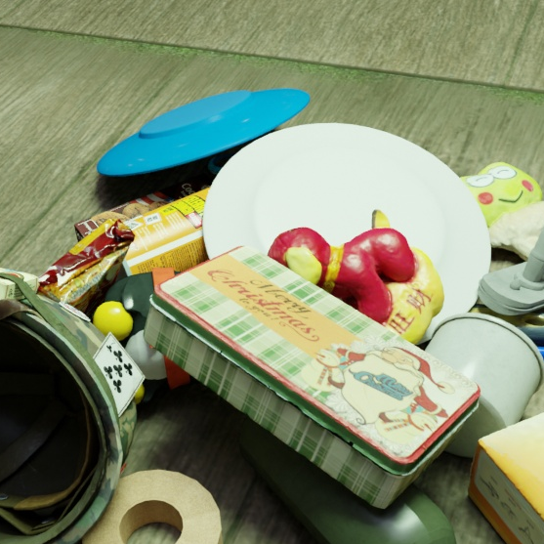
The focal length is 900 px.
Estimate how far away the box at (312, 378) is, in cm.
59.3
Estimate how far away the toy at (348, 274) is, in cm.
67.5
